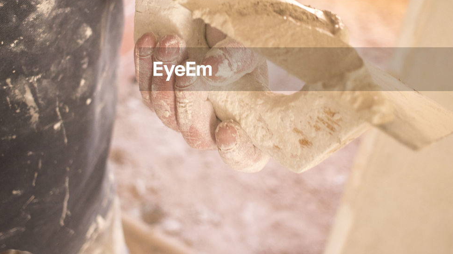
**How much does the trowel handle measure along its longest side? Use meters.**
0.140

